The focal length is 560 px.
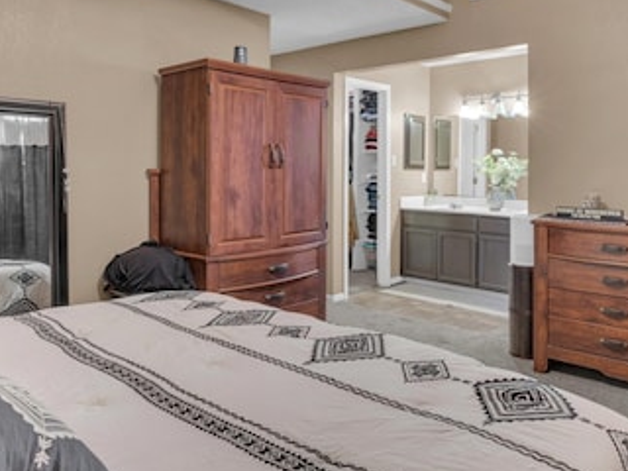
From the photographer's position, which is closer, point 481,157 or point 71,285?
point 71,285

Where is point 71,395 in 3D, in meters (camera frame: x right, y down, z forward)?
(-0.56, 0.36, 1.40)

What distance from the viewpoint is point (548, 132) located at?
3.77 m

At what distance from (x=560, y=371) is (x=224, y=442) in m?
2.85

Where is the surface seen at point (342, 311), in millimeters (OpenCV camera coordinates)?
(271, 642, 4986)

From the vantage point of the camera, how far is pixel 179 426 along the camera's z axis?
1.23m

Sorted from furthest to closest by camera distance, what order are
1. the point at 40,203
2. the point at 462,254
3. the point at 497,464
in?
the point at 462,254
the point at 40,203
the point at 497,464

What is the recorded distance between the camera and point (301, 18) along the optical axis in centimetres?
425

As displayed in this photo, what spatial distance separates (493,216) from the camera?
5.34m

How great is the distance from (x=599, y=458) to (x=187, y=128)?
2800 mm

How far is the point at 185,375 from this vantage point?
1.50 meters

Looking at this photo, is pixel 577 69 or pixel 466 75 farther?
pixel 466 75

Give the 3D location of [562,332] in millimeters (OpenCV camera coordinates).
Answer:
(1489, 570, 3293)

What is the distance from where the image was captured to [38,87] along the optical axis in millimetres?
3031

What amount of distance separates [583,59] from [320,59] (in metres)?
2.56

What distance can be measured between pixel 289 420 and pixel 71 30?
276cm

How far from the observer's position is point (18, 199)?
9.84 ft

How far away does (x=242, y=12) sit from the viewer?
13.0ft

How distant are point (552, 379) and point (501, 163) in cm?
296

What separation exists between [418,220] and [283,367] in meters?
4.66

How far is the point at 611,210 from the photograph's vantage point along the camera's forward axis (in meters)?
3.38

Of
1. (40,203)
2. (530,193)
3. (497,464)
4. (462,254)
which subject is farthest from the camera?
(462,254)

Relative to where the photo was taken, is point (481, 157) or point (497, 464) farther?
point (481, 157)
